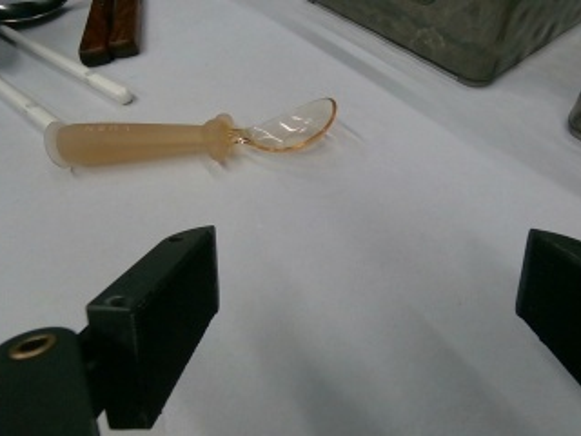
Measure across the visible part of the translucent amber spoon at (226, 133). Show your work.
Real size ≈ 12.8 cm
Endpoints: (48, 149), (330, 124)
Apparent size = √((330 − 48)² + (149 − 124)²) = 283 px
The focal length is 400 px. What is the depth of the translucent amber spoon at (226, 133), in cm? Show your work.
Depth = focal length × real size ÷ apparent size = 400 × 12.8 ÷ 283 = 18.1 cm
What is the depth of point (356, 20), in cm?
23.8
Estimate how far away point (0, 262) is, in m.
0.16
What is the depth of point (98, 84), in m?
0.22
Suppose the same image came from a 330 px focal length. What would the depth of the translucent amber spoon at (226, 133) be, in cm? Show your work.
Depth = focal length × real size ÷ apparent size = 330 × 12.8 ÷ 283 = 14.9 cm
